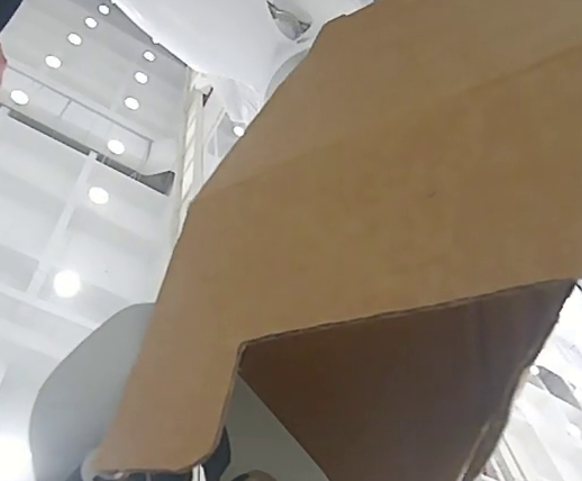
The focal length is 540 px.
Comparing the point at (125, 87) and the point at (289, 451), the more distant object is the point at (125, 87).
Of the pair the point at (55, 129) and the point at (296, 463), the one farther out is the point at (55, 129).
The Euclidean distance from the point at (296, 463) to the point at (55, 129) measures 29.1 feet.
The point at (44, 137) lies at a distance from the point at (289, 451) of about 29.4 feet.
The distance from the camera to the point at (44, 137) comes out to 26.5 feet.
